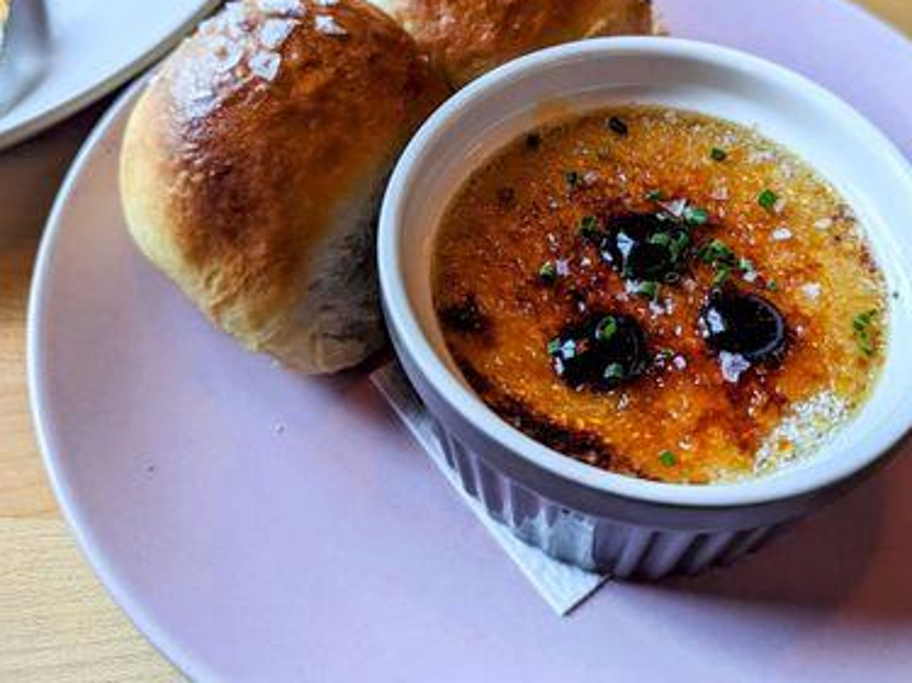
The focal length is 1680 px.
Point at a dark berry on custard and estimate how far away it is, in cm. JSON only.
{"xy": [742, 326], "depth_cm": 29.0}
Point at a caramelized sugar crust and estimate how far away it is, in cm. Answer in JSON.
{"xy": [682, 385], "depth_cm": 28.6}
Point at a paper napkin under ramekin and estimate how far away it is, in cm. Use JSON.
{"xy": [524, 555], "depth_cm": 28.5}
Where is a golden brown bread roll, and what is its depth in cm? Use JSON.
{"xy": [276, 168], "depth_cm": 28.8}
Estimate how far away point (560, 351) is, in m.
0.288
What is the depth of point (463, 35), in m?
0.321
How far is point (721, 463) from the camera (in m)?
0.277
